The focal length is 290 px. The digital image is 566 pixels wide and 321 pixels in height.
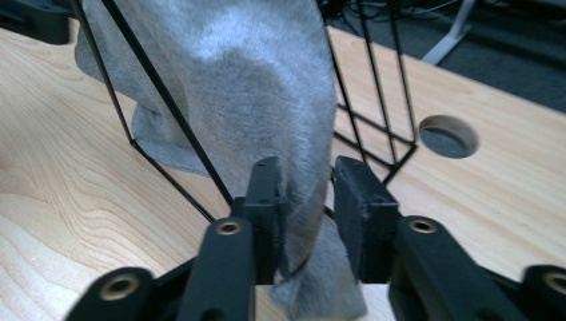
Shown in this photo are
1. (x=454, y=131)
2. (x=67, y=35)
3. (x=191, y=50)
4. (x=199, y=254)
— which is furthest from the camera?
(x=454, y=131)

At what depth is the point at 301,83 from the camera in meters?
0.119

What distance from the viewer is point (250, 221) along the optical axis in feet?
0.240

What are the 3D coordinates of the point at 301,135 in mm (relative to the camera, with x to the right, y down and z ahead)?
(7, -9, 103)

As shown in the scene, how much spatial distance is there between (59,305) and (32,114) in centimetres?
20.6

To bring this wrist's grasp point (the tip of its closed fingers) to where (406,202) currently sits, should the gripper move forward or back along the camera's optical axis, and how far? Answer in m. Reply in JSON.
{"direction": "forward", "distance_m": 0.109}

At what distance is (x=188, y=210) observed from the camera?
22.3 cm

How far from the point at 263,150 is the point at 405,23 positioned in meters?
1.682

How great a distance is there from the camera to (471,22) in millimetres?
1495

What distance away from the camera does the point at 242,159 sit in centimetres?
16.4

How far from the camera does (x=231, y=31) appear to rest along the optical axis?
0.127 metres

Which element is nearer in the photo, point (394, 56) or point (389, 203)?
point (389, 203)

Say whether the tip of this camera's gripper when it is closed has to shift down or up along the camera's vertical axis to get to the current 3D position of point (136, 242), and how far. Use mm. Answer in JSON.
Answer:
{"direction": "down", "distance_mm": 53}

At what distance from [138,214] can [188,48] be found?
0.146 m

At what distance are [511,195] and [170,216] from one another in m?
0.263

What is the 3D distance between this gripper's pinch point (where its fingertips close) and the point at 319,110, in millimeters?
30

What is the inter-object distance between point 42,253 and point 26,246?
0.015m

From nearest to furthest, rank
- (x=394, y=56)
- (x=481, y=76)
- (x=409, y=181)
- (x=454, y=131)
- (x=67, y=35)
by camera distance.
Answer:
(x=67, y=35)
(x=409, y=181)
(x=454, y=131)
(x=394, y=56)
(x=481, y=76)

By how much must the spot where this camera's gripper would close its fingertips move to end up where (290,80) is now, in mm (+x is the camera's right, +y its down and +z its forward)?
(-5, -40, 11)

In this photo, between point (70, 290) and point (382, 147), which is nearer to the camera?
point (70, 290)

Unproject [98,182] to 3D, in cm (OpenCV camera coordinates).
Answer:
(-15.3, 1.9, 24.0)

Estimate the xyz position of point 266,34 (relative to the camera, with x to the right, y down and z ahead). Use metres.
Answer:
(-0.007, -0.054, 0.124)

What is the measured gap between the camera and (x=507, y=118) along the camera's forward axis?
26.8cm

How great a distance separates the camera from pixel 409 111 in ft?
0.833

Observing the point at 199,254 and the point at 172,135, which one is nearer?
the point at 199,254

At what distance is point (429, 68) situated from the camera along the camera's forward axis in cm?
31.1

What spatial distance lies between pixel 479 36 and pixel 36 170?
70.02 inches
